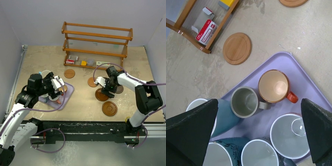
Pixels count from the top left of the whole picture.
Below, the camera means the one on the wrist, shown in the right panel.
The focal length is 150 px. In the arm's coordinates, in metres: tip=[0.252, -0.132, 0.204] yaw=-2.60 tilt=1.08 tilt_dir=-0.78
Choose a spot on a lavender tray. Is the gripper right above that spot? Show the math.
Lavender tray: pixel (302, 67)
Going straight down, the gripper lands at: (292, 104)
Offset right in the image ~ 0.014 m
Offset up in the image ~ 0.081 m
Image right, in the arm's axes = (cos(yaw), sin(yaw)) = (cos(-2.60), sin(-2.60)) = (-0.857, -0.516)
Image up, in the arm's axes = (-sin(yaw), cos(yaw)) = (0.516, -0.857)
Move = offset right * image right + offset up * image up = 0.014 * (-0.857, -0.516) + 0.081 * (0.516, -0.857) = (0.030, -0.077) m
Target = tip + move = (0.252, -0.132) + (0.030, -0.077) = (0.282, -0.209) m
Length of the move = sqrt(0.030**2 + (-0.077)**2) = 0.083 m
Lined up (within 0.02 m)? 0.083 >= 0.02, so no
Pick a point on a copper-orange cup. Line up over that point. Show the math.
Copper-orange cup: pixel (273, 86)
Going straight down, the gripper lands at: (292, 104)
Offset right in the image ~ -0.045 m
Offset up in the image ~ 0.041 m
Image right, in the arm's axes = (cos(yaw), sin(yaw)) = (cos(-2.60), sin(-2.60)) = (-0.857, -0.516)
Image up, in the arm's axes = (-sin(yaw), cos(yaw)) = (0.516, -0.857)
Move = offset right * image right + offset up * image up = -0.045 * (-0.857, -0.516) + 0.041 * (0.516, -0.857) = (0.060, -0.012) m
Target = tip + move = (0.252, -0.132) + (0.060, -0.012) = (0.312, -0.144) m
Length of the move = sqrt(0.060**2 + (-0.012)**2) = 0.061 m
Lined up to begin with (within 0.02 m)? 0.061 >= 0.02, so no
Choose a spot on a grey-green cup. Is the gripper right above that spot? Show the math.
Grey-green cup: pixel (243, 102)
Going straight down, the gripper lands at: (292, 104)
Offset right in the image ~ -0.124 m
Offset up in the image ~ 0.007 m
Image right, in the arm's axes = (cos(yaw), sin(yaw)) = (cos(-2.60), sin(-2.60)) = (-0.857, -0.516)
Image up, in the arm's axes = (-sin(yaw), cos(yaw)) = (0.516, -0.857)
Move = offset right * image right + offset up * image up = -0.124 * (-0.857, -0.516) + 0.007 * (0.516, -0.857) = (0.110, 0.058) m
Target = tip + move = (0.252, -0.132) + (0.110, 0.058) = (0.362, -0.074) m
Length of the move = sqrt(0.110**2 + 0.058**2) = 0.124 m
Lined up (within 0.02 m)? 0.124 >= 0.02, so no
